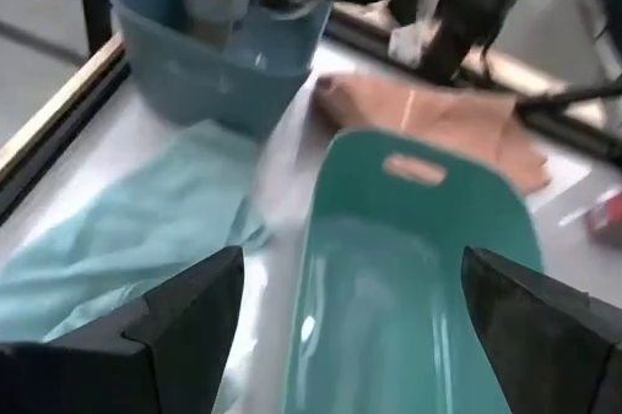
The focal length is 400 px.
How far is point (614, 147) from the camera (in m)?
0.66
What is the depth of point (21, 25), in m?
1.49
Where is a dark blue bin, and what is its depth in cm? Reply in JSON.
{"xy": [234, 85], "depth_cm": 36.4}
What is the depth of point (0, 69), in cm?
136.1
